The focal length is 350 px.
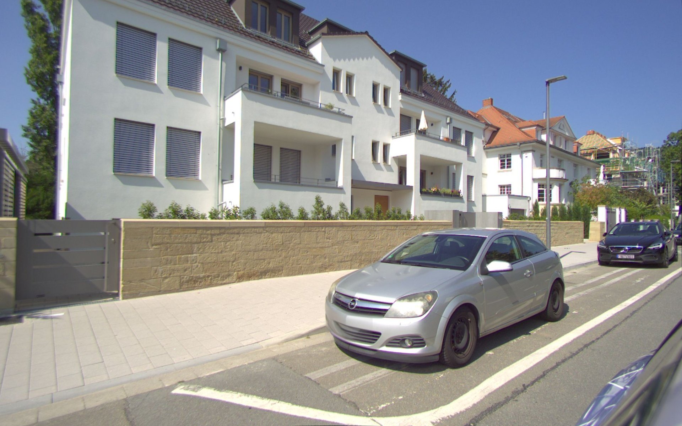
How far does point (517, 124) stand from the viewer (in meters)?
36.7

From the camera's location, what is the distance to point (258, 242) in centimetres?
758

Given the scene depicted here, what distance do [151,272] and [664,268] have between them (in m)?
13.9

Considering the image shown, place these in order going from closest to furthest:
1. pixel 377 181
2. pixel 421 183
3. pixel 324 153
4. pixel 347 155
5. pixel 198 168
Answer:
1. pixel 198 168
2. pixel 347 155
3. pixel 324 153
4. pixel 377 181
5. pixel 421 183

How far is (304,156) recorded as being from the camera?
1606 centimetres

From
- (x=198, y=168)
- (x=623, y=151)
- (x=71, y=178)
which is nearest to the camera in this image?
(x=71, y=178)

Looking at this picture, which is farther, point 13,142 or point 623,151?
point 623,151

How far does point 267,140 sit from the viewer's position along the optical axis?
14.9 m

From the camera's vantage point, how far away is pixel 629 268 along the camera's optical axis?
35.7ft

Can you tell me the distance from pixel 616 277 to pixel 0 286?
1283 centimetres

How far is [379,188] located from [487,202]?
11691 millimetres

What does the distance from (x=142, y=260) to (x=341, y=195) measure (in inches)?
372

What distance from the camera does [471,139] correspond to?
2448cm

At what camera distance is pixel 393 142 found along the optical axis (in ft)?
62.4

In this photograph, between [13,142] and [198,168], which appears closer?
[13,142]

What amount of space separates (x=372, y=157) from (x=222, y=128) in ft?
27.6

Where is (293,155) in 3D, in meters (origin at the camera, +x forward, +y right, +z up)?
(15.87, -1.91, 2.32)

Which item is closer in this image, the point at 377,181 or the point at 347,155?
the point at 347,155

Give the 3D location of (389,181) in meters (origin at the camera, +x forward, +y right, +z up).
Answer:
(18.88, 2.83, 1.40)

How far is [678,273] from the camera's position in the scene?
965cm

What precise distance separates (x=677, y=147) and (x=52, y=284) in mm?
82892

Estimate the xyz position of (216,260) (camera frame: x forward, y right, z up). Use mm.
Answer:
(7000, -2388, -984)

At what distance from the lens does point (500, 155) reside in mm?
35463
